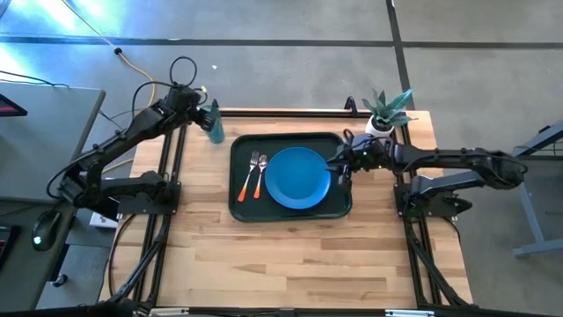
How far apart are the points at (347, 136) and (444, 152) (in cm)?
29.4
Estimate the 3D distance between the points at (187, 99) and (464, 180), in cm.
81.1
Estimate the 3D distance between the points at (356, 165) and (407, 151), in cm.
15.4
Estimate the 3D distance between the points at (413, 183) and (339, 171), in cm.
25.6
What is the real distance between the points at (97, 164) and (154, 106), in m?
0.22
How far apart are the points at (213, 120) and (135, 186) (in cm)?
30.7
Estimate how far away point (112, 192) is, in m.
0.77
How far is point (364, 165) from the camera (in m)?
0.85
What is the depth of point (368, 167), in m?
0.85
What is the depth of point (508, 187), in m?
0.69
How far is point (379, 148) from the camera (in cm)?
77.7
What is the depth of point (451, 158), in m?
0.71
